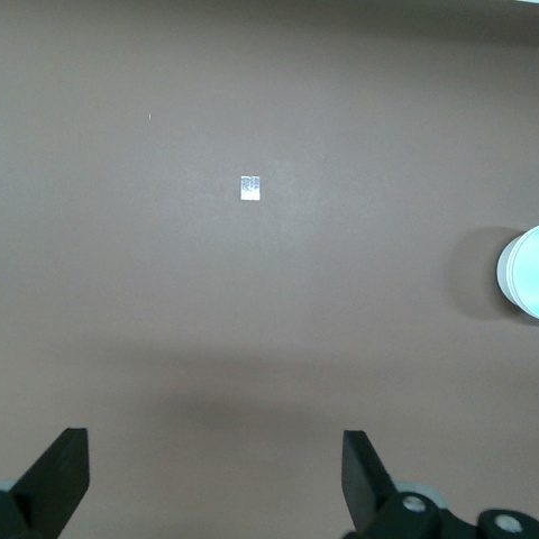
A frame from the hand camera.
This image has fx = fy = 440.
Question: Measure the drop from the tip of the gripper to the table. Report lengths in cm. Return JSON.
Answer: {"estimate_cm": 40.1}

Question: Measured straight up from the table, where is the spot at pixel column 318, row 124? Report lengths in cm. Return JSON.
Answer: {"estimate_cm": 0.0}

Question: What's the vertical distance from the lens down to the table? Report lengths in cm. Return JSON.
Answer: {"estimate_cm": 56.3}

